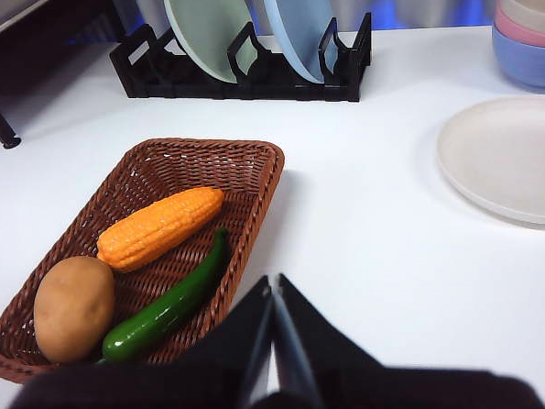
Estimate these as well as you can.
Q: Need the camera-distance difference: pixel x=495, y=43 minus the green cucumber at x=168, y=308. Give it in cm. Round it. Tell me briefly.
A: 19 cm more distance.
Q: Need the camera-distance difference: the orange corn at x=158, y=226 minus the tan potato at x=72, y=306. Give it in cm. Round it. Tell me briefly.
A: 7 cm more distance.
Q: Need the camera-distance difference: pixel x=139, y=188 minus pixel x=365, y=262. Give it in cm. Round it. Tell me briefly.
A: 8 cm more distance.
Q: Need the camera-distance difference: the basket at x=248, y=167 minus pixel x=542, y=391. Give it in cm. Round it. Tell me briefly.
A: 17 cm more distance.
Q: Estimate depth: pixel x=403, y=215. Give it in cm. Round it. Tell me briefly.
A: About 43 cm.
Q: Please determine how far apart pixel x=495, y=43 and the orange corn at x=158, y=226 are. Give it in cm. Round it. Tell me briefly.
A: Close to 48 cm.
